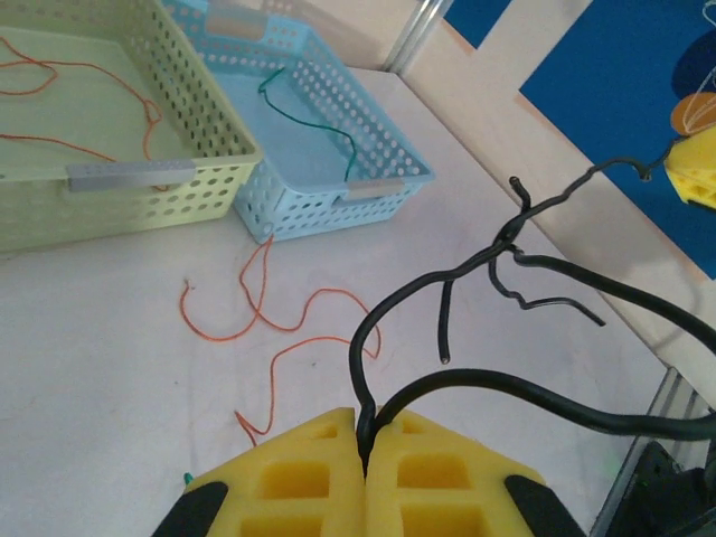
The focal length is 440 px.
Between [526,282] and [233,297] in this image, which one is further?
[526,282]

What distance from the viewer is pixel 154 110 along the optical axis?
1.469ft

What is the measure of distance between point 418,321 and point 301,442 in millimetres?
384

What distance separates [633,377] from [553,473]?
26.5 centimetres

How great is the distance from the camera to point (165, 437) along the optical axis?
10.71 inches

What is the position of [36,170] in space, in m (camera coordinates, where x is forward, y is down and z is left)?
(0.247, -0.055, 0.183)

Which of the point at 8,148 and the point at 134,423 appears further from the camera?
the point at 8,148

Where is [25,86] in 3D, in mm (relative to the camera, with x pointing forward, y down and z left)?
(385, -160, 295)

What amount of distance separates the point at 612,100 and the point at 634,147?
7.8cm

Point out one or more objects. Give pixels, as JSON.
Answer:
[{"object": "black cable", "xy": [420, 283]}]

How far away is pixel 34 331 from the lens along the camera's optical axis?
27.3 cm

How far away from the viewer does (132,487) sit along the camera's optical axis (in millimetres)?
248

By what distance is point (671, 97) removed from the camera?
23.89 inches

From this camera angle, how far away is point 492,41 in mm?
756

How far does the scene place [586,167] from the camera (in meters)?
0.697

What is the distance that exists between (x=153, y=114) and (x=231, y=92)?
121 mm

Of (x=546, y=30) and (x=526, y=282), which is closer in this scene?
(x=526, y=282)

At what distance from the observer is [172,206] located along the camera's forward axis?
13.57 inches
